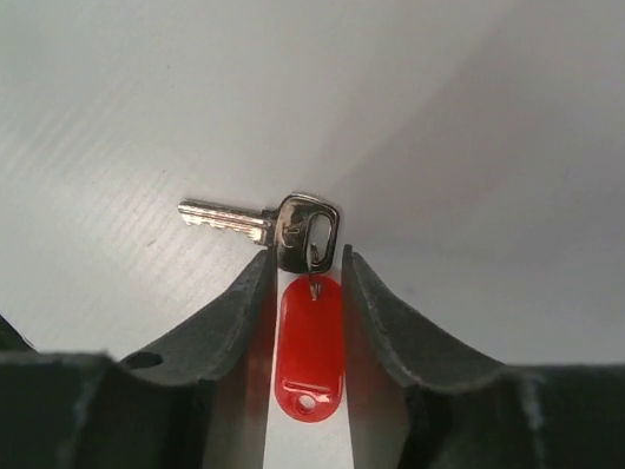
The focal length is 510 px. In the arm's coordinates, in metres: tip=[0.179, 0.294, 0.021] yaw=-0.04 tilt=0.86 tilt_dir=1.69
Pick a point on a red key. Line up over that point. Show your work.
Red key: pixel (310, 330)
Spot straight below the gripper: (315, 257)
Error right in the image ≈ -0.001 m
Error up in the image ≈ -0.023 m
Image right, in the arm's axes = (cos(yaw), sin(yaw)) = (cos(-0.04), sin(-0.04)) = (0.999, -0.040)
Image up, in the arm's axes = (-sin(yaw), cos(yaw)) = (0.040, 0.999)
Move = error right · image right + error up · image up = -0.001 · (0.999, -0.040) + (-0.023) · (0.040, 0.999) = (-0.002, -0.023) m
Target = tip + move = (0.179, 0.294) + (-0.002, -0.023) = (0.177, 0.271) m
Distance to move = √((-0.002)² + (-0.023)²) = 0.023 m
Already lined up (within 0.02 m)? 0.023 ≥ 0.02, so no
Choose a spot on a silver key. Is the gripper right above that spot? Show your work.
Silver key: pixel (278, 229)
Spot straight below the gripper: (315, 257)
Error right in the image ≈ -0.011 m
Error up in the image ≈ 0.009 m
Image right, in the arm's axes = (cos(yaw), sin(yaw)) = (cos(-0.04), sin(-0.04)) = (0.999, -0.040)
Image up, in the arm's axes = (-sin(yaw), cos(yaw)) = (0.040, 0.999)
Move = error right · image right + error up · image up = -0.011 · (0.999, -0.040) + 0.009 · (0.040, 0.999) = (-0.011, 0.009) m
Target = tip + move = (0.179, 0.294) + (-0.011, 0.009) = (0.168, 0.303) m
Distance to move = √((-0.011)² + 0.009²) = 0.014 m
Lined up (within 0.02 m)? 0.014 < 0.02, so yes
